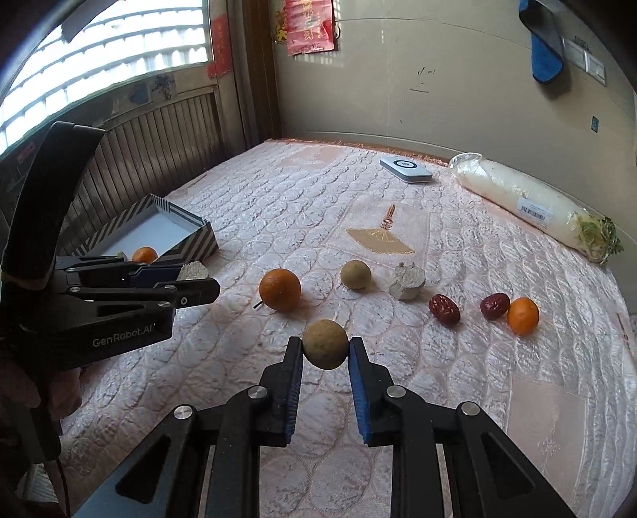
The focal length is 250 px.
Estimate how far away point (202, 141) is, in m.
0.544
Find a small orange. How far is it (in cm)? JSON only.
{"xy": [522, 317], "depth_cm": 14.6}
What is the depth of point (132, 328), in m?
0.086
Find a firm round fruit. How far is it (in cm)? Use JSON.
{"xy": [279, 288], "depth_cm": 17.7}
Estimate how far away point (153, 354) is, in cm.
16.5
